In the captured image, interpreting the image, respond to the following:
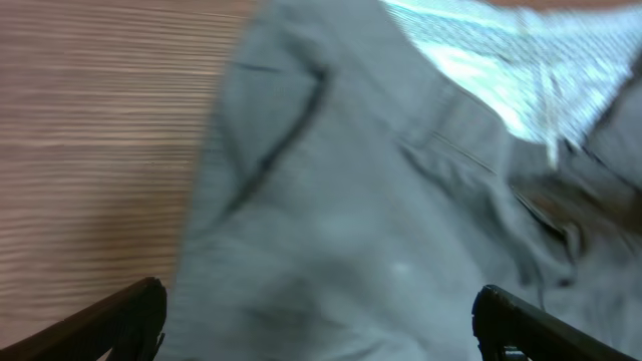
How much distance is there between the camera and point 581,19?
271mm

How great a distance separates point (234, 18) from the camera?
19.8cm

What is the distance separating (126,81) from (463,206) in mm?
226

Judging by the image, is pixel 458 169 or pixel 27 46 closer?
pixel 27 46

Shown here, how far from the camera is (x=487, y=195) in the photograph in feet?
0.759

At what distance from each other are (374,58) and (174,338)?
209mm

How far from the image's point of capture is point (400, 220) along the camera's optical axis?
0.701 ft

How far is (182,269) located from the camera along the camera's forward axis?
17.9cm

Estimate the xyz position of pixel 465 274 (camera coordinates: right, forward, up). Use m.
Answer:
(0.099, 0.223, -0.064)

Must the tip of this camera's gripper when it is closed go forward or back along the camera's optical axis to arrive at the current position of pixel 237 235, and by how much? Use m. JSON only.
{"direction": "forward", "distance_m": 0.093}

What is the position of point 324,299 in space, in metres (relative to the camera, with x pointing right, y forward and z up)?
(0.001, 0.198, -0.072)

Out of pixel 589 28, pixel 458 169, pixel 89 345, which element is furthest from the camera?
pixel 589 28

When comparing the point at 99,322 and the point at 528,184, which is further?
the point at 528,184

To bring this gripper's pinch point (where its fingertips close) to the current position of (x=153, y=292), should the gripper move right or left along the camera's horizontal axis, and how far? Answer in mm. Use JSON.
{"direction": "left", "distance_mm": 46}

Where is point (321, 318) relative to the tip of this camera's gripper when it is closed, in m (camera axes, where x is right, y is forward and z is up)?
(0.000, 0.101, -0.049)

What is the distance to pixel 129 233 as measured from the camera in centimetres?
17.4

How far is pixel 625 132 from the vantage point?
273 mm

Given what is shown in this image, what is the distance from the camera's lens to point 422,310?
213mm

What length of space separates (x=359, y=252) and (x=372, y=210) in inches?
1.10

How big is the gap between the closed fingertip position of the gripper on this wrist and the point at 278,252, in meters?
0.101

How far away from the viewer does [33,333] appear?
160 millimetres

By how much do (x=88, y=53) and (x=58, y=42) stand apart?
1.5 centimetres

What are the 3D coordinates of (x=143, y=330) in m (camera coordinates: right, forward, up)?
(-0.047, 0.085, -0.039)

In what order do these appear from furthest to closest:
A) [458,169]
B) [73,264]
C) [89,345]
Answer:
1. [458,169]
2. [73,264]
3. [89,345]

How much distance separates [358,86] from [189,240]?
141 millimetres

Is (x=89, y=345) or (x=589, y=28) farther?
(x=589, y=28)

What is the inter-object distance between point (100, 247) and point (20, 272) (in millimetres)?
36
